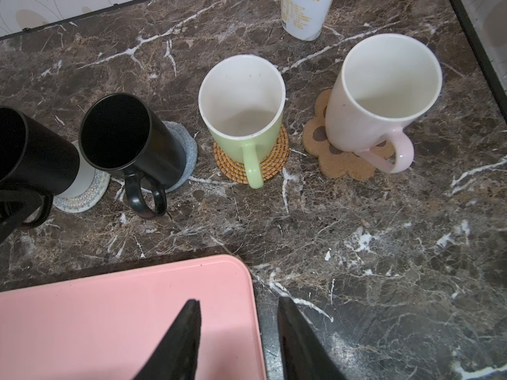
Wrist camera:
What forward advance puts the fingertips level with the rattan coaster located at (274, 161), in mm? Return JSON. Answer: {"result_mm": 215}
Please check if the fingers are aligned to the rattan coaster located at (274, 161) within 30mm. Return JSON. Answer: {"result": false}
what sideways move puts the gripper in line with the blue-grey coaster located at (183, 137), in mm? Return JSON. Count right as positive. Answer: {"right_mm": -83}
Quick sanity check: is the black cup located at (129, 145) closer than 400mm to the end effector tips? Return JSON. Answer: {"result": true}
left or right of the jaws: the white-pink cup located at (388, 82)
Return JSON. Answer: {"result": "right"}
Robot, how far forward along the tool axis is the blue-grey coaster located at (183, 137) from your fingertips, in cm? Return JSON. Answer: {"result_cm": 24.9}
